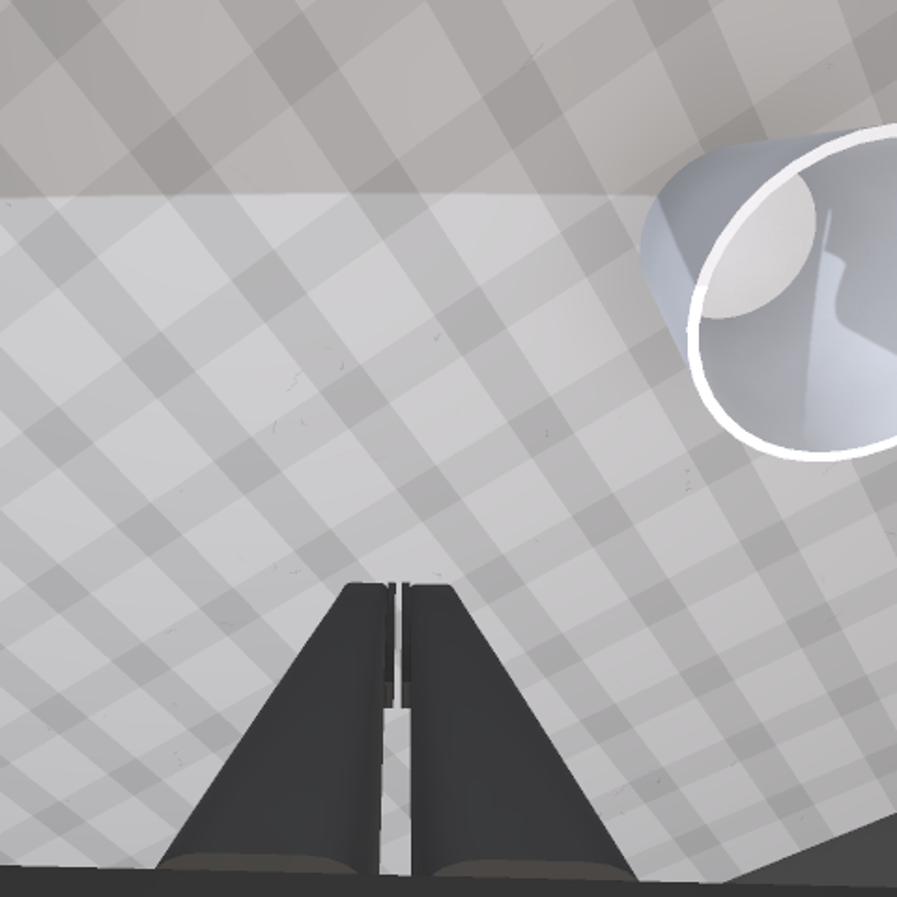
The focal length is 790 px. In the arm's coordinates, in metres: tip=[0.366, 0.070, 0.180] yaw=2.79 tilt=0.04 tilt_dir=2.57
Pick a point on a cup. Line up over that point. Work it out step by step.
Cup: pixel (825, 284)
Going straight down, the gripper lands at: (382, 272)
Offset right in the picture ≈ 0.148 m
Offset up in the picture ≈ 0.000 m
Picture right, in the arm's axes = (cos(yaw), sin(yaw)) = (cos(2.79), sin(2.79)) = (-0.939, 0.344)
Picture up, in the arm's axes = (-sin(yaw), cos(yaw)) = (-0.344, -0.939)
Move = offset right · picture right + offset up · picture up = 0.148 · (-0.939, 0.344) + 0.000 · (-0.344, -0.939) = (-0.139, 0.051) m
Goal = tip + move = (0.366, 0.070) + (-0.139, 0.051) = (0.227, 0.121) m
Distance to move = √((-0.139)² + 0.051²) = 0.148 m
Lined up to begin with (within 0.02 m)? 0.148 ≥ 0.02, so no
